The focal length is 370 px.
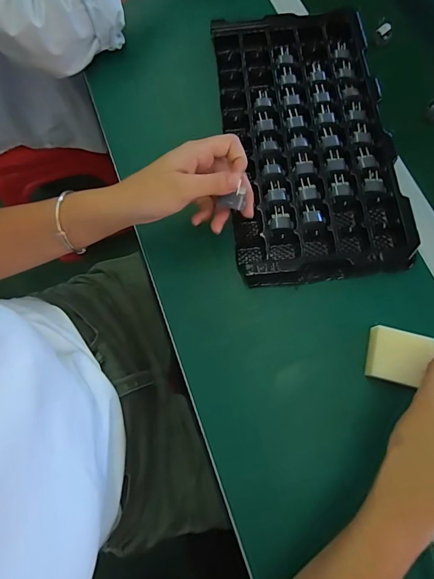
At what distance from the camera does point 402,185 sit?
1.377ft

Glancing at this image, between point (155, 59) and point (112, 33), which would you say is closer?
point (112, 33)

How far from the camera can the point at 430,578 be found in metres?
0.379

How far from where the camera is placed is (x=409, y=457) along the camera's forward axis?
30.4cm

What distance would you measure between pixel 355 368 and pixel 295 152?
0.826 feet

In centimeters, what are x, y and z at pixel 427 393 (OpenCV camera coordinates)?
(17.6, 8.4, 31.8)

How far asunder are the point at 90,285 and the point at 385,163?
17.76 inches

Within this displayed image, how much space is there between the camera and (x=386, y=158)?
1.362 ft

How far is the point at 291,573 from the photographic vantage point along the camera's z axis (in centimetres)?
34.2

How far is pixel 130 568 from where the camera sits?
0.982 meters

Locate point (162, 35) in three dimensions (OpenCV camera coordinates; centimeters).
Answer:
(-8.0, -38.3, 51.5)

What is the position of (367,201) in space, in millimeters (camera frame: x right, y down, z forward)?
(174, -103, 412)

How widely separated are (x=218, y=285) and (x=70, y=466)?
0.219 meters

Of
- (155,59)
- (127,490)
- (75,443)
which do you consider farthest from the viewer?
(155,59)

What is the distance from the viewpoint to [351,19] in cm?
43.5

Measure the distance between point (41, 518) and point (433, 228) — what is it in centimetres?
44.9

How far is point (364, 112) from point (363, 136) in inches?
1.34

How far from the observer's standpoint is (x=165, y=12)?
49.5cm

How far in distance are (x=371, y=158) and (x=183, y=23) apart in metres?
0.344

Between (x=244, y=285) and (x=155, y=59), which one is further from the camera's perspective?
(x=155, y=59)

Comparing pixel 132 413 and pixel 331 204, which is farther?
pixel 132 413

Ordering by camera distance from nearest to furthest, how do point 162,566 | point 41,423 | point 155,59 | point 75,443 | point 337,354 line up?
point 41,423 → point 75,443 → point 337,354 → point 155,59 → point 162,566

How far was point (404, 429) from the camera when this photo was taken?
0.314 metres
